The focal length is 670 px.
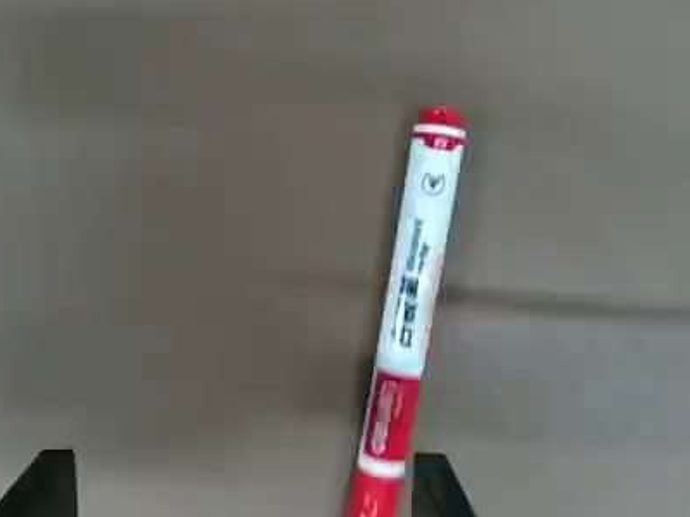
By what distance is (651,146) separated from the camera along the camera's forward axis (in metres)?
0.22

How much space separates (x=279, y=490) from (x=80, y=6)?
0.17m

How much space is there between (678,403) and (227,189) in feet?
0.53

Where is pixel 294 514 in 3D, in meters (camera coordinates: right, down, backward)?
(-0.017, 0.083, -0.218)

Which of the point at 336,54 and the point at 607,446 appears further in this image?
the point at 607,446

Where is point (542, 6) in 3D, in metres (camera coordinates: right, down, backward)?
(0.061, -0.079, -0.214)

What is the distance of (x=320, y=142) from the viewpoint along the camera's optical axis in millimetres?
209

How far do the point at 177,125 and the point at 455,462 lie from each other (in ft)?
0.46

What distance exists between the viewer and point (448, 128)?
0.20 metres

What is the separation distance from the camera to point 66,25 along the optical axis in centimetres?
19.7

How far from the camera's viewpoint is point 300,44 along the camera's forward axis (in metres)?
0.21

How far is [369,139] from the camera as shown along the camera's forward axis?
21.1cm

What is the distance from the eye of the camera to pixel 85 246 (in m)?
0.20

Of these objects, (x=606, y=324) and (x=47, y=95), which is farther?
(x=606, y=324)

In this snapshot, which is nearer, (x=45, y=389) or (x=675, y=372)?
(x=45, y=389)

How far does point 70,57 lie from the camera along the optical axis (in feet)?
0.65

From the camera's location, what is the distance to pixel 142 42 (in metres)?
0.20

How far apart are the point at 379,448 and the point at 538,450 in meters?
0.06

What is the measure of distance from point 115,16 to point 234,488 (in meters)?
0.15

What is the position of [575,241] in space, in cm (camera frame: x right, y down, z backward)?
(7.2, -0.6, -22.0)

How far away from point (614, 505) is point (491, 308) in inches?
3.10
